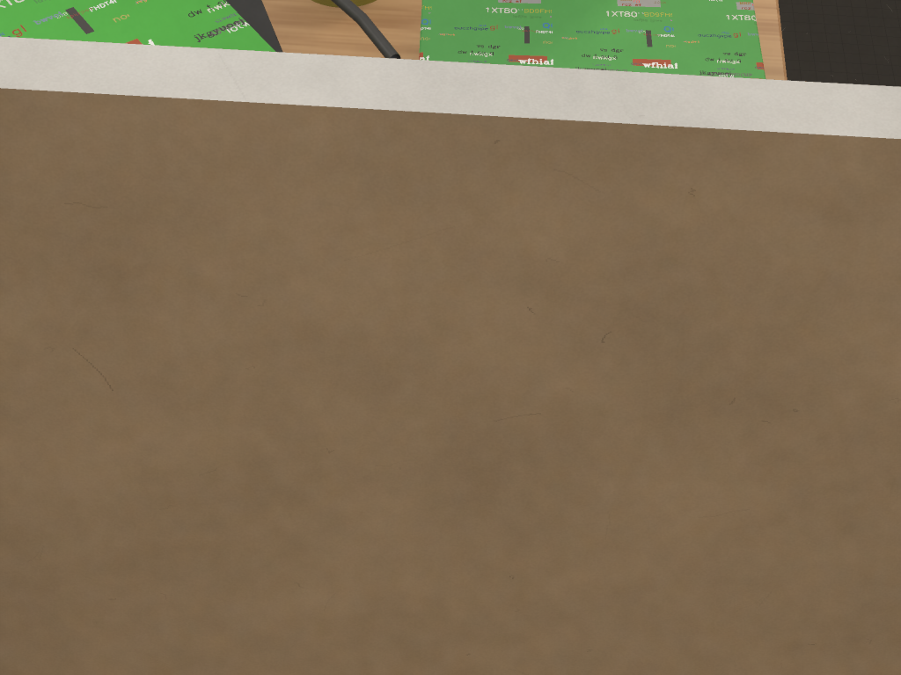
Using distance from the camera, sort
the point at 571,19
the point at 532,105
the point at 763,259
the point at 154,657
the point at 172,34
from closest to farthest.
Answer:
the point at 532,105 → the point at 763,259 → the point at 154,657 → the point at 172,34 → the point at 571,19

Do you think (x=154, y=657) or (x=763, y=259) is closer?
(x=763, y=259)

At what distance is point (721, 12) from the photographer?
899mm

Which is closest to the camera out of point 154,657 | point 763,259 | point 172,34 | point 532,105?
point 532,105

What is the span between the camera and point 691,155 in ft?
1.35

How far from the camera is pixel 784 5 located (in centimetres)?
253.3

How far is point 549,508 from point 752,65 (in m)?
0.41

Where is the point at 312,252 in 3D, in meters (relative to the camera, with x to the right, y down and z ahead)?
(-0.037, -0.023, 0.447)

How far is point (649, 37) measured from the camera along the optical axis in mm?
883

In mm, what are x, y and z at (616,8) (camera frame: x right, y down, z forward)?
(90, -179, 899)

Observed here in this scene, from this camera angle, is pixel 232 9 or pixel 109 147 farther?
pixel 232 9

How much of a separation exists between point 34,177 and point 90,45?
0.126ft

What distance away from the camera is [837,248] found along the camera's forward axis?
434 millimetres

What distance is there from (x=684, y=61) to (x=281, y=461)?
0.43 m

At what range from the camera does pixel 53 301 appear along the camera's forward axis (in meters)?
0.47

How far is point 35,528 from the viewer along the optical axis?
1.818 ft

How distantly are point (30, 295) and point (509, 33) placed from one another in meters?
0.47

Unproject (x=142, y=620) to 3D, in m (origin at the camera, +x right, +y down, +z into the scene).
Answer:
(-0.110, 0.101, 0.593)

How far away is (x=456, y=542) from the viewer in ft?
1.79

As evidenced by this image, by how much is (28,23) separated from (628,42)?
0.31 m

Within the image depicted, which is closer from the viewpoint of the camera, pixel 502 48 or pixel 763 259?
pixel 763 259

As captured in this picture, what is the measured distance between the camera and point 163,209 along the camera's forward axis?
17.26 inches

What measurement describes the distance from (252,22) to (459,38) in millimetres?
109
